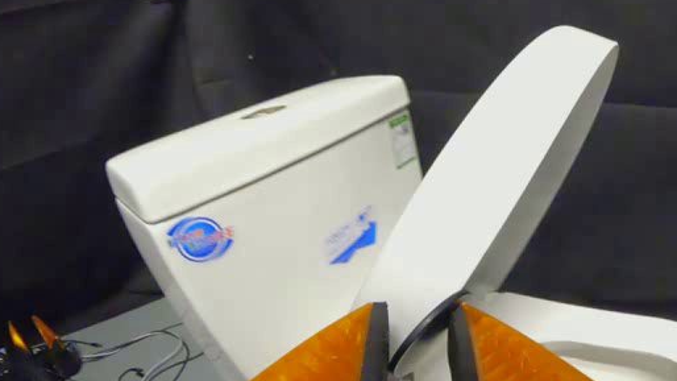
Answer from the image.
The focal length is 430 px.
I'd like the distance from the camera to the cistern at (278, 212). Round it.
=> 0.34 metres
The spot at (196, 274) and the spot at (264, 286): distance? Round it.
=> 0.06 metres
Straight-line distance, the spot at (270, 311) to the cistern at (278, 212)? Round it.
=> 0.10 metres
How much further away from here is the spot at (588, 161) than the spot at (264, 286)? Round it.
=> 0.23 metres
Let me know the depth of the spot at (360, 9). Round it.
=> 0.69 metres
which one closer to camera, the spot at (249, 160) or the spot at (349, 148)?
=> the spot at (249, 160)
Which one is more distant from the lens: the spot at (196, 274) or the spot at (270, 311)?
=> the spot at (270, 311)
